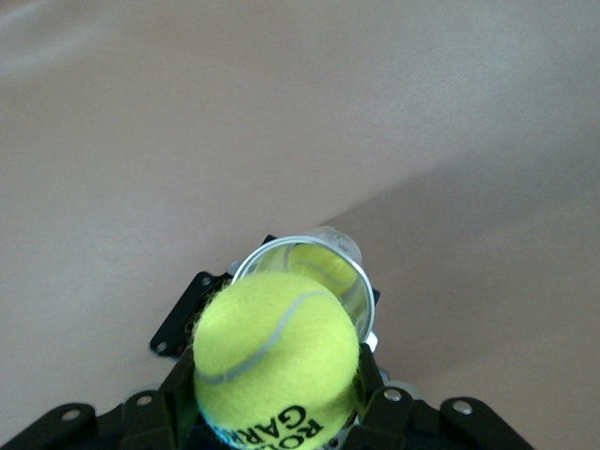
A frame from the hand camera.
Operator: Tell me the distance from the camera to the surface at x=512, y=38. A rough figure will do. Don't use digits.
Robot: thirty-five centimetres
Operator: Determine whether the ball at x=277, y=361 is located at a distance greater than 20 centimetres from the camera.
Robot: nope
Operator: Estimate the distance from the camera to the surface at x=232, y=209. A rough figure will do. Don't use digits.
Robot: thirty-nine centimetres
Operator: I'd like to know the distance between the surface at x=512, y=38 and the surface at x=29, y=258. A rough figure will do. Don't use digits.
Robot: fifty-seven centimetres
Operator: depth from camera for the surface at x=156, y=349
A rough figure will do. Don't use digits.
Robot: twenty-two centimetres
